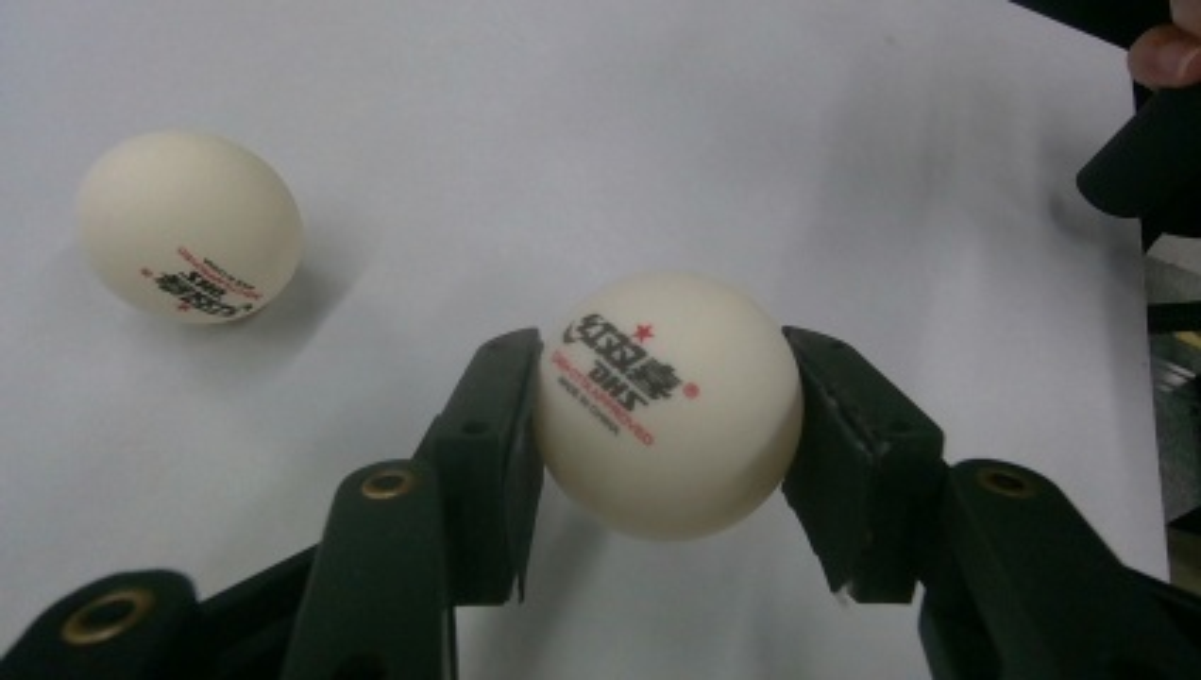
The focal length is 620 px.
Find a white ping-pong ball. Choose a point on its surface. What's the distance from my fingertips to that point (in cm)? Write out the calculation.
Where the fingertips would meet: pixel (653, 381), depth ≈ 11.4 cm
White ping-pong ball: pixel (185, 205), depth ≈ 11.4 cm
Forward = object depth - fingertip depth = 11.4 - 11.4 = 0.0 cm
Right of the fingertips ≈ -8.7 cm
Down from the fingertips ≈ -3.3 cm
Total distance = sqrt(forward^2 + right^2 + down^2) = sqrt(0.0^2 + (-8.7)^2 + (-3.3)^2) = 9.3 cm
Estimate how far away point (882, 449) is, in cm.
6.1
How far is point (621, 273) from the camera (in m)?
0.171
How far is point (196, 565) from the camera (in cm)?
11.5
